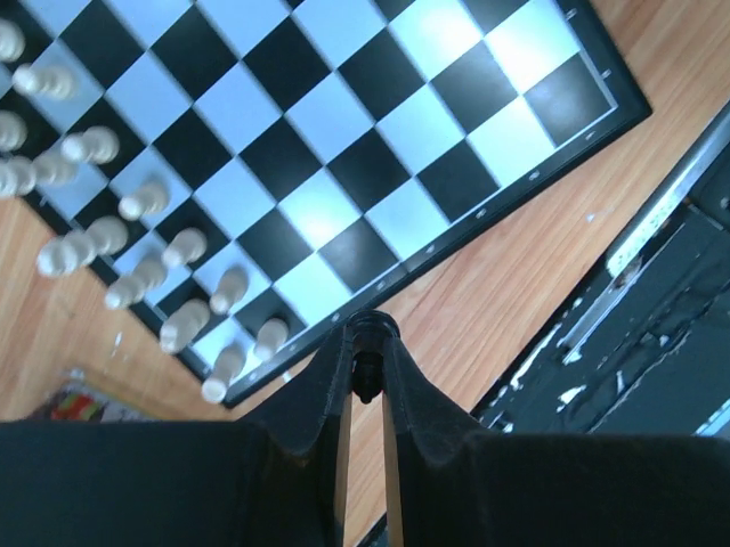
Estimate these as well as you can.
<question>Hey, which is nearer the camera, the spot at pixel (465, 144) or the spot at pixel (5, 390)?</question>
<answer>the spot at pixel (465, 144)</answer>
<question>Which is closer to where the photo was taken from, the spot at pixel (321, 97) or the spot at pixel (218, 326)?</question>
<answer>the spot at pixel (321, 97)</answer>
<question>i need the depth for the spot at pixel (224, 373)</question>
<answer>0.273 metres</answer>
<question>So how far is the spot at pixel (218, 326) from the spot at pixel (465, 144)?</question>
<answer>0.168 metres</answer>
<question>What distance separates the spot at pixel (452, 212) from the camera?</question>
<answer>0.253 metres</answer>
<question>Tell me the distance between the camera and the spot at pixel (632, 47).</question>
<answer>0.238 metres</answer>
